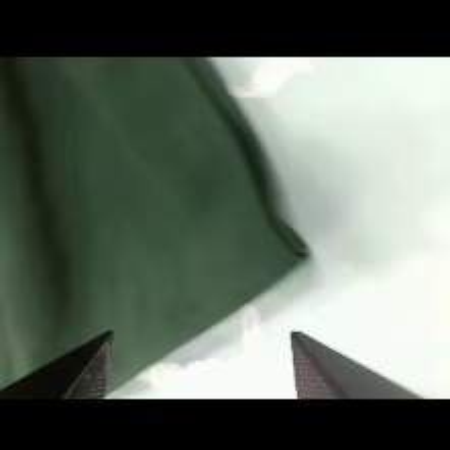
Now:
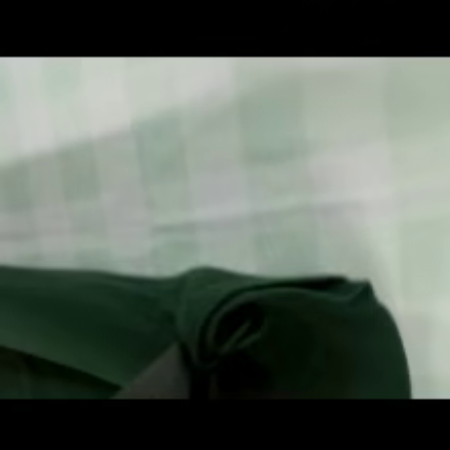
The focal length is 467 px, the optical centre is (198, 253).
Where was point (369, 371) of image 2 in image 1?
out of view
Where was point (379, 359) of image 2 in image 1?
out of view
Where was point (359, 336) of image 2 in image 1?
out of view
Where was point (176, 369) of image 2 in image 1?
on the gripper
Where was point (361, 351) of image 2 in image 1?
out of view
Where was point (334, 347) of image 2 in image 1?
out of view
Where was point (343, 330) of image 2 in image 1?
out of view
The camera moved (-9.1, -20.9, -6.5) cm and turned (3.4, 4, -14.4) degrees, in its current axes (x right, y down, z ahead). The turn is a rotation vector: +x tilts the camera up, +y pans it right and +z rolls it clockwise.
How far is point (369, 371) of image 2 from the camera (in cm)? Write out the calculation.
Same point in image 1: out of view, so can't triangulate
Depth by eye ≈ 24.1 cm
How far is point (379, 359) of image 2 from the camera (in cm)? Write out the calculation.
Same point in image 1: out of view, so can't triangulate
Depth by eye ≈ 24.1 cm
